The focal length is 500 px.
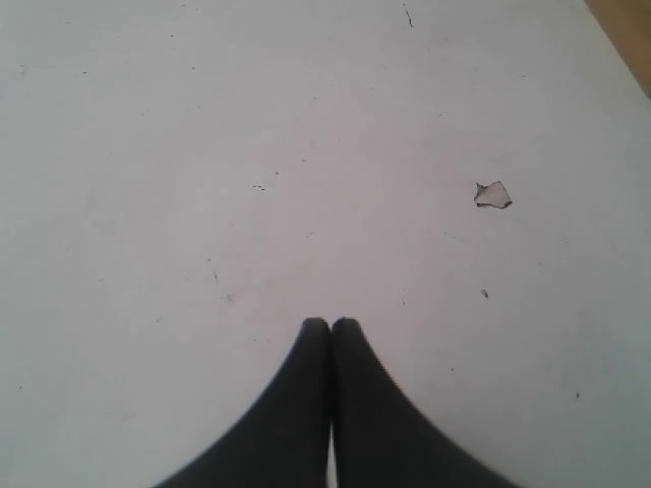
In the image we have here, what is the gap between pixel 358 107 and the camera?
0.360 metres

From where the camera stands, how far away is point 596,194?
0.292 meters

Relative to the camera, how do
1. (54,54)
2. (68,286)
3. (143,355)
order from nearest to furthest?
(143,355) < (68,286) < (54,54)

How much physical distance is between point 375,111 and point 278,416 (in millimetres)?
303

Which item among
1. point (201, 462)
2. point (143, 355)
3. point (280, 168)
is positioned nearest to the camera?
point (201, 462)

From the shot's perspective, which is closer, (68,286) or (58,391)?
(58,391)

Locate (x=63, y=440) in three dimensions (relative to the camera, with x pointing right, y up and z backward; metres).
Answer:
(-0.111, -0.094, -0.216)

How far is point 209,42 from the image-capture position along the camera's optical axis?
432mm

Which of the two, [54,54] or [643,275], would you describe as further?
[54,54]

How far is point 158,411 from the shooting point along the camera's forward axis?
222mm

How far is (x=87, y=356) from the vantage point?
0.793ft

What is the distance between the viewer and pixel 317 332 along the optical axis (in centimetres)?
10.7

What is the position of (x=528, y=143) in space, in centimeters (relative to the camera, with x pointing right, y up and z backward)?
(13.2, 5.0, -32.4)

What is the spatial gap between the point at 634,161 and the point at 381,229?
6.45 inches

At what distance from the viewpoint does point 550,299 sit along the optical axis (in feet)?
0.811

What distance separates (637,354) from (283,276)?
0.169m

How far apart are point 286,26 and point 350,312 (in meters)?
0.293

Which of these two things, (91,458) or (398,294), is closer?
(91,458)

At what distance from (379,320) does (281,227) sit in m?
0.081

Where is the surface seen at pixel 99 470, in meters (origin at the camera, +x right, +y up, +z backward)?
(-0.092, -0.102, -0.207)

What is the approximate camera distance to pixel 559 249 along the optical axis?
26.7 centimetres

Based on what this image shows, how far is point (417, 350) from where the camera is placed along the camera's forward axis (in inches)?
9.18

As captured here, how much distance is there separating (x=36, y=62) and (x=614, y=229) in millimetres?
451
